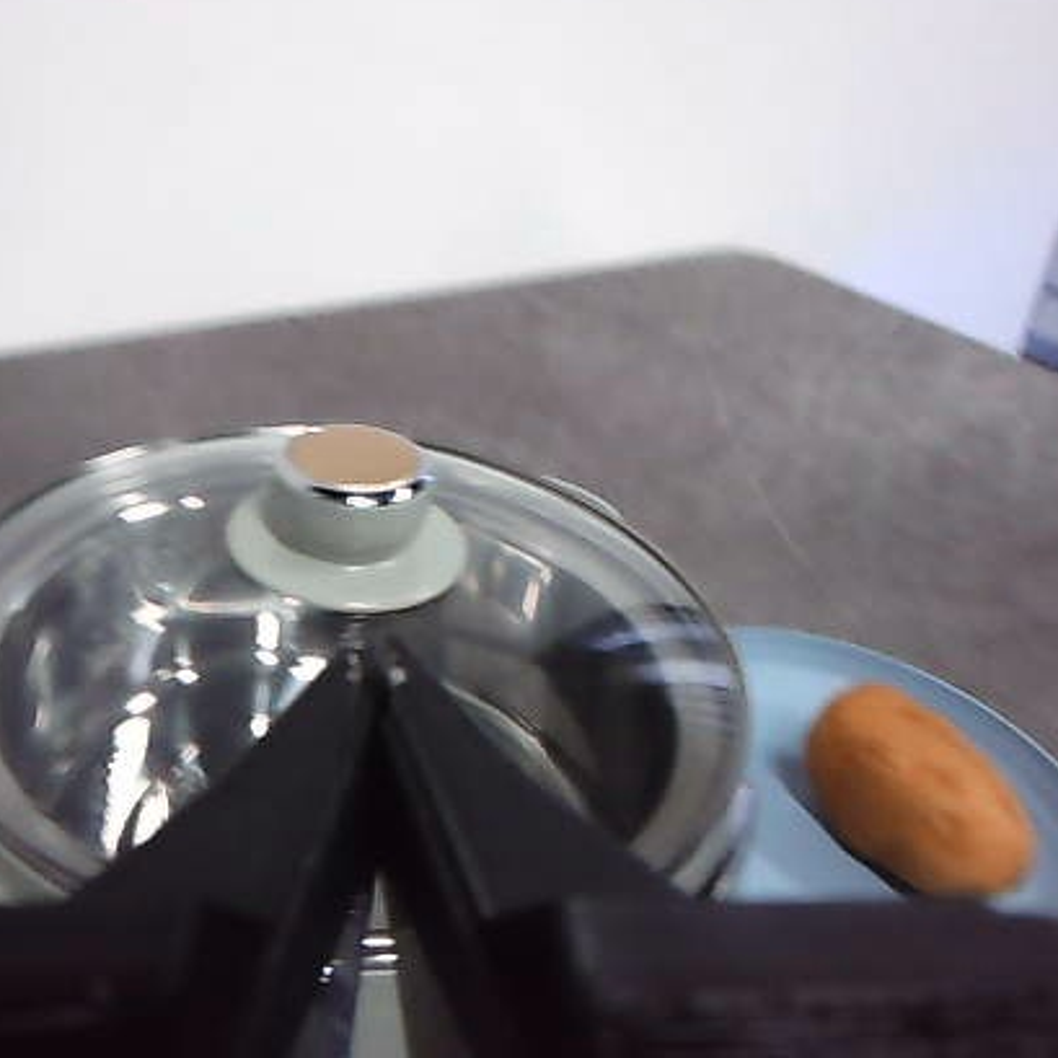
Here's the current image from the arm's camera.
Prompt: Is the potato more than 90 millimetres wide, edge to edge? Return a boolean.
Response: False

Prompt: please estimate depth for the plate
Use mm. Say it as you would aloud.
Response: Four hundred ninety-six millimetres

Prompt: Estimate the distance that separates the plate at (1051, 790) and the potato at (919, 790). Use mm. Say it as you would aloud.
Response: Ninety-seven millimetres

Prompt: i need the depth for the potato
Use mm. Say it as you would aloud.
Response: Four hundred forty-three millimetres

